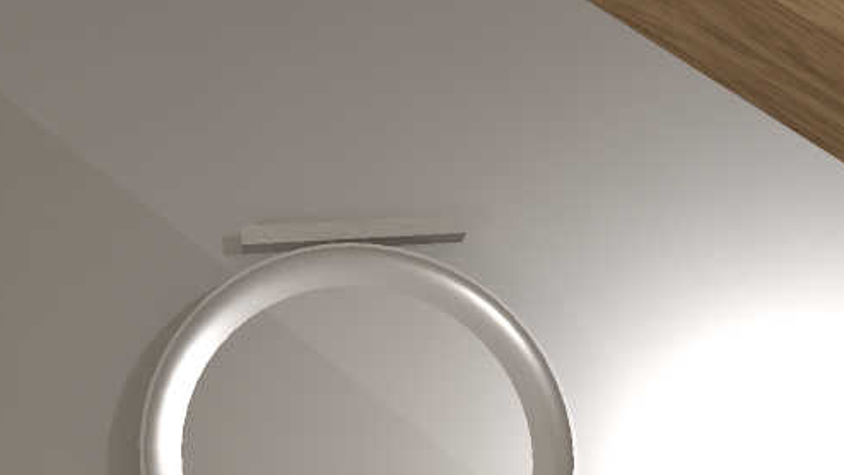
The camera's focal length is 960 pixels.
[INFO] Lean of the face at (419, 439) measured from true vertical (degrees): 90
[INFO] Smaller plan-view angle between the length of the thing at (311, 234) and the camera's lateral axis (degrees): 9
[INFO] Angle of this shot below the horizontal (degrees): 60
